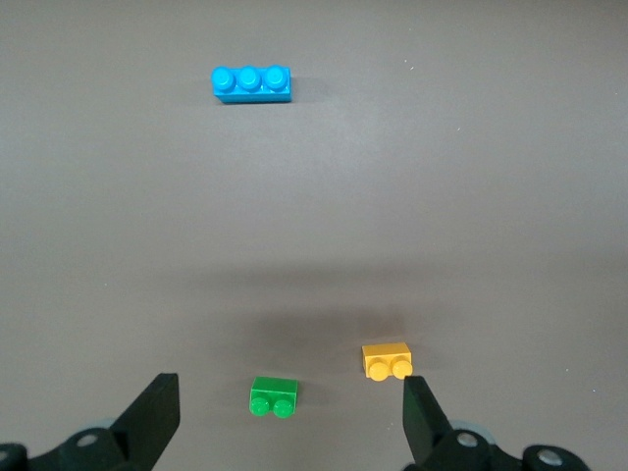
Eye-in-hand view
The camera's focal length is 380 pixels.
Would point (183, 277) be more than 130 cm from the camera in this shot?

No.

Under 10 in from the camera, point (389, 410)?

No.

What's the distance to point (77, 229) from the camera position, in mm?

524 mm.

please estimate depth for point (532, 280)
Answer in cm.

53.4 cm.

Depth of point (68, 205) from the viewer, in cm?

52.0 cm.

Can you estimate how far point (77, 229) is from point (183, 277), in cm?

16.2 cm.

